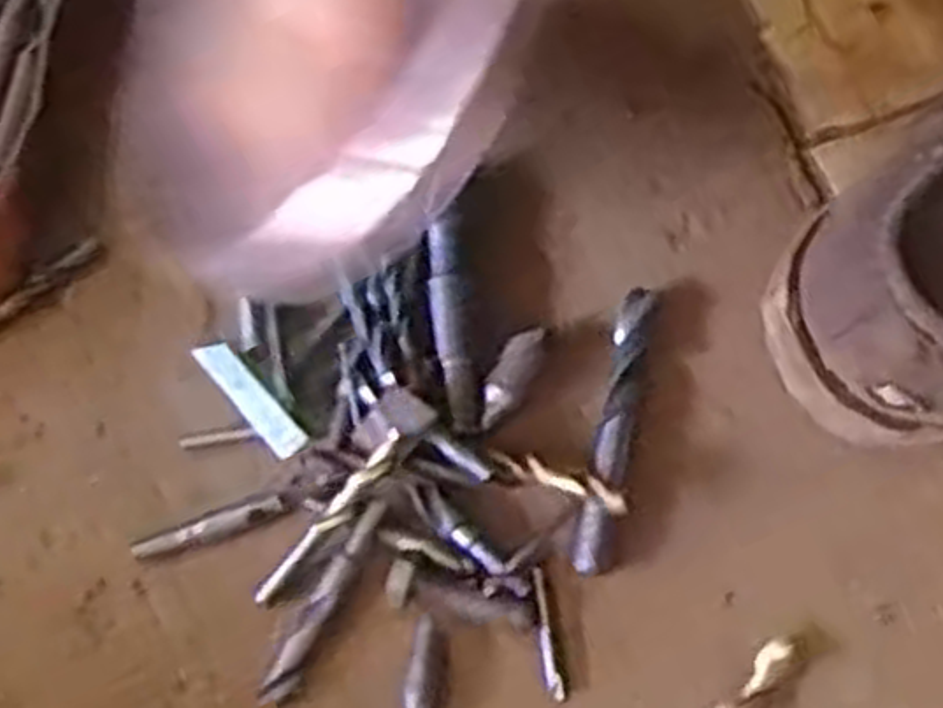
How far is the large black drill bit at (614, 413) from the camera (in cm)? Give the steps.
Opposite edges: (642, 287), (587, 575)
True span ≈ 10.7 cm
Apparent span = √((642 − 587)² + (575 − 287)²) = 293 px
Focal length ≈ 1280 px
Distance = focal length × true span ÷ apparent span = 1280 × 10.7 ÷ 293 = 46.7 cm
